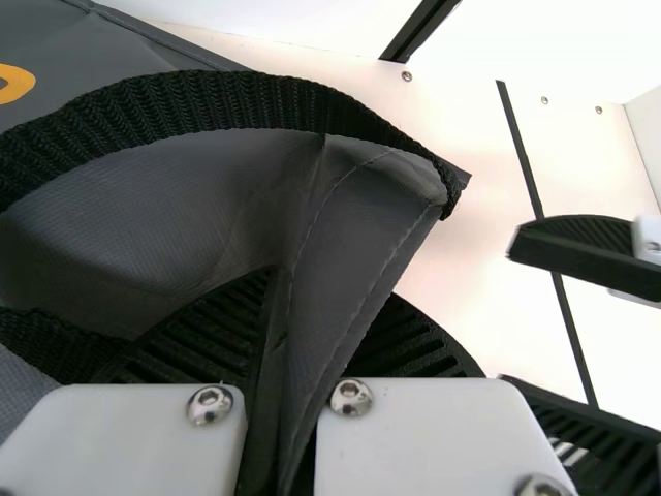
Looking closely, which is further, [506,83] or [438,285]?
[506,83]

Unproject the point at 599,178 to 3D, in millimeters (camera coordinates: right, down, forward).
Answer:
(409, -96, 607)

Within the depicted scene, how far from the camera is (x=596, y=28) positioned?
0.492m

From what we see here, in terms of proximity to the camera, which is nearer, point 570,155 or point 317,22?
point 317,22

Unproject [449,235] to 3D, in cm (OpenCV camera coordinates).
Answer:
(13.3, -0.7, 44.8)

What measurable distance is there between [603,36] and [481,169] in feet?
0.778

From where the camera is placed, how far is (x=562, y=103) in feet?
2.018

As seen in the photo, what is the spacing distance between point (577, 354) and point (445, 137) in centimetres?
30.8

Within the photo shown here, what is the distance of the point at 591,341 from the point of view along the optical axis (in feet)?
1.645

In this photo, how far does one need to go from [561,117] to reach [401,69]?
291 mm

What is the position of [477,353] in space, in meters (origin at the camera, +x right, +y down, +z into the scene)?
(0.154, 0.118, 0.421)

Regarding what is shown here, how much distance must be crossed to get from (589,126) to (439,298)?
0.438 m

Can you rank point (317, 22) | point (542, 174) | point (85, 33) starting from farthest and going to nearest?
point (542, 174), point (317, 22), point (85, 33)

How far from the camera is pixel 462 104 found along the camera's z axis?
51.5 cm

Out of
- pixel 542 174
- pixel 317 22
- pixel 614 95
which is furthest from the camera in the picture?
pixel 614 95

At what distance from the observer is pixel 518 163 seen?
1.748 feet

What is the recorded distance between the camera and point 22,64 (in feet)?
0.926

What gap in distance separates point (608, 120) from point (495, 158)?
1.010ft

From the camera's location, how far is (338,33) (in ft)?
1.395

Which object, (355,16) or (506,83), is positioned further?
(506,83)

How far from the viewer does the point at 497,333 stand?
439mm

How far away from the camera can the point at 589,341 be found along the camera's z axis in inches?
19.67

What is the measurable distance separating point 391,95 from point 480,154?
0.451 ft
